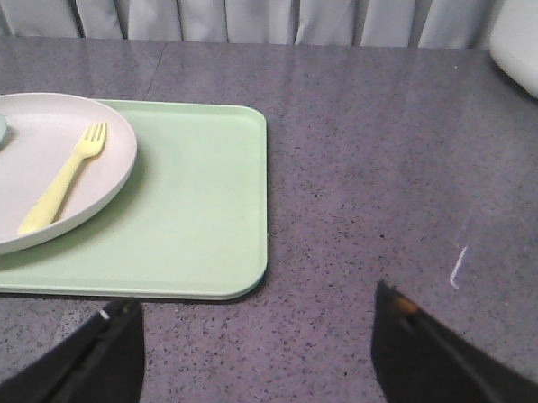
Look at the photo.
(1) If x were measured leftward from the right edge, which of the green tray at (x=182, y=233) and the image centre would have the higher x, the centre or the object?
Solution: the object
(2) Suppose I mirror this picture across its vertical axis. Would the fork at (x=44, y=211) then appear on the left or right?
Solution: right
